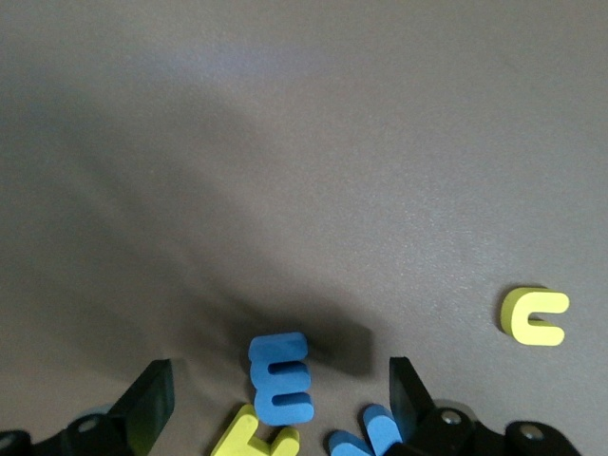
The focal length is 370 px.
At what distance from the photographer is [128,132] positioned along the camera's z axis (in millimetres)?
144

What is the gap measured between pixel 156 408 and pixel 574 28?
22.1 centimetres

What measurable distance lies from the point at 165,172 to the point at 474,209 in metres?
0.128

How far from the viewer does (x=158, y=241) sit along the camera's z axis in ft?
0.488

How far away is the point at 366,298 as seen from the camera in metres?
0.156

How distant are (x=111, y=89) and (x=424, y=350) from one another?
0.167m

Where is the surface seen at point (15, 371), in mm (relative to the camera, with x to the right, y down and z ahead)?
(-120, 59, 150)

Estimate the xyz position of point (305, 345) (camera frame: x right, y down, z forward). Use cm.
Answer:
(0.0, 4.7, 15.0)

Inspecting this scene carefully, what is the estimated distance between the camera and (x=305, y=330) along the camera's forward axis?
156mm

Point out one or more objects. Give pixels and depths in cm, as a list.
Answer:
- yellow letter (254, 438): 15.6 cm

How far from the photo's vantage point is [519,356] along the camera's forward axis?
0.163 m

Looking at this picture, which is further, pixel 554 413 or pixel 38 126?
pixel 554 413

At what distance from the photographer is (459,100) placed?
0.150 metres

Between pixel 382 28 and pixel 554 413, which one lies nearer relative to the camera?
pixel 382 28

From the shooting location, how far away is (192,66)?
5.61 inches

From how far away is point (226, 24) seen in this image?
142 millimetres

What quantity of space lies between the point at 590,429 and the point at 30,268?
255mm
